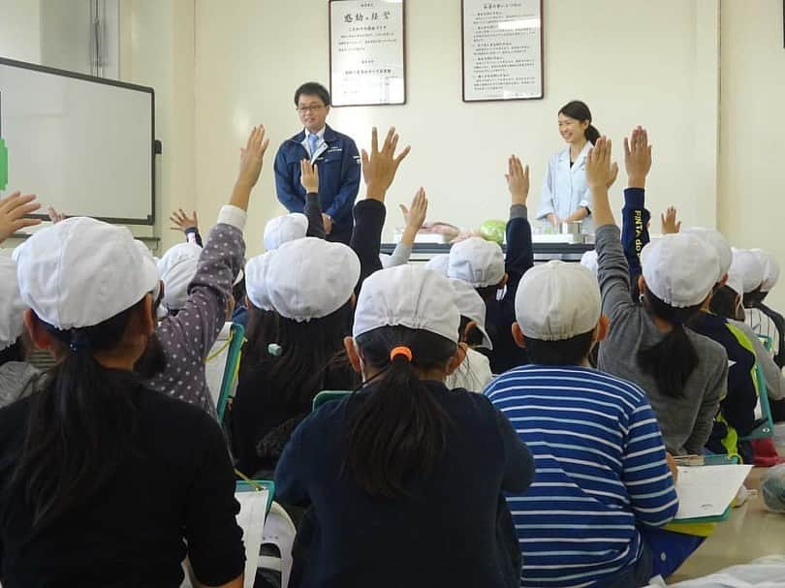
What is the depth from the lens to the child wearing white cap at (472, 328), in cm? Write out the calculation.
Edge pixels: (471, 286), (468, 391)
Actual size across the view ~ 27.7 cm
Size in pixels = sqrt((471 - 468)**2 + (391 - 286)**2) = 105 px
Focal length ~ 910 px
Depth = focal length * actual size / size in pixels = 910 * 27.7 / 105 = 240.1 cm
